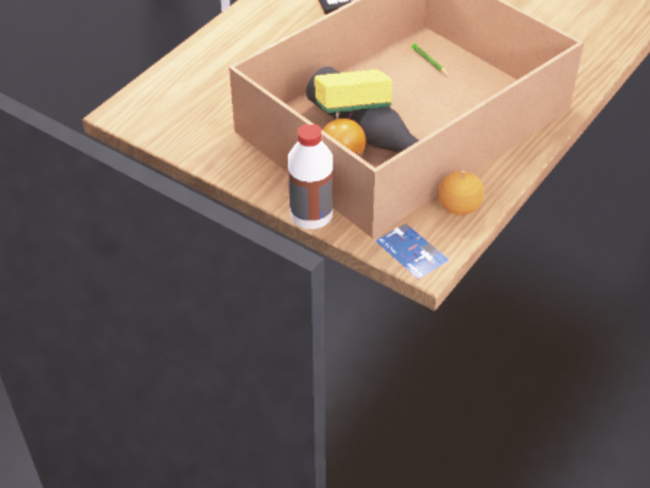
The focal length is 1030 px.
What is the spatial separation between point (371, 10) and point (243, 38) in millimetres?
233

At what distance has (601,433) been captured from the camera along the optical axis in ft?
6.925

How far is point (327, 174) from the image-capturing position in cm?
134.6

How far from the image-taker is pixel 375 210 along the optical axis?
1.356 m

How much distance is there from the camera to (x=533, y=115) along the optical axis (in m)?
1.505

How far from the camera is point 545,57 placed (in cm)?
154.9

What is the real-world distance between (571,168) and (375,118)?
129.2cm

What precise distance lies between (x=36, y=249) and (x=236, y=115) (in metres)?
0.386

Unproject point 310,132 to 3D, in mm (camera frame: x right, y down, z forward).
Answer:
(-19, -142, 1315)

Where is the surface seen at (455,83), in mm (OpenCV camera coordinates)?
(200, -249, 1614)

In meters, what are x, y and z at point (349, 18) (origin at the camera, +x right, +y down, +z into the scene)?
(0.037, -0.344, 1.576)

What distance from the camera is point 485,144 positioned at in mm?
1457

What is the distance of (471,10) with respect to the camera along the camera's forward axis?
63.66 inches

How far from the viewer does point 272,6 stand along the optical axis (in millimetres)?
1774

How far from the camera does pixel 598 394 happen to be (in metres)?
2.175

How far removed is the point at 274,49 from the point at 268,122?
0.121 m

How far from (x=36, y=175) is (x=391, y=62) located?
0.695 m
